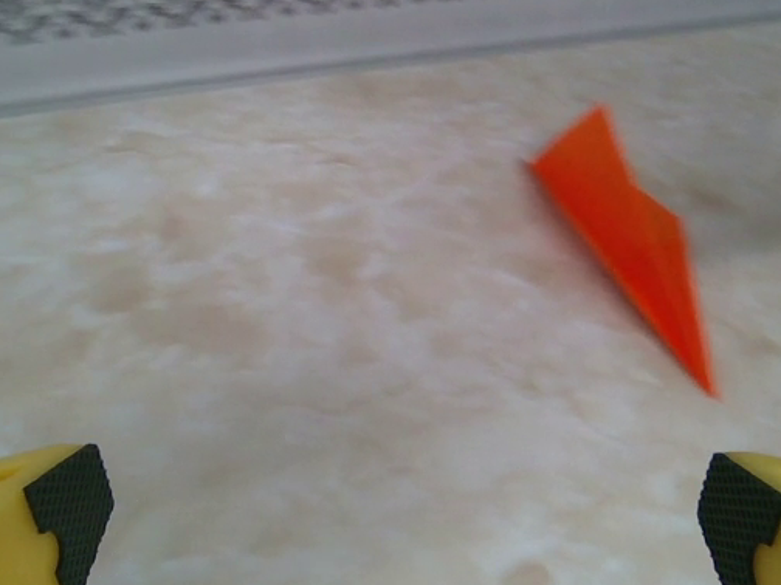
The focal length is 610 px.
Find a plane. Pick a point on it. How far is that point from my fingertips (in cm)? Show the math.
Where the fingertips would meet: at (404, 479), depth ≈ 9.4 cm
Plane: at (634, 239), depth ≈ 38.3 cm
Ahead = object depth - fingertip depth = 38.3 - 9.4 = 28.9 cm
Right of the fingertips ≈ 14.7 cm
Down from the fingertips ≈ -4.6 cm
Straight-line distance = sqrt(ahead^2 + right^2 + down^2) = sqrt(28.9^2 + 14.7^2 + (-4.6)^2) = 32.7 cm
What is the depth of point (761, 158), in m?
0.49
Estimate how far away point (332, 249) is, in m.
0.40
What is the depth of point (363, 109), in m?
0.51
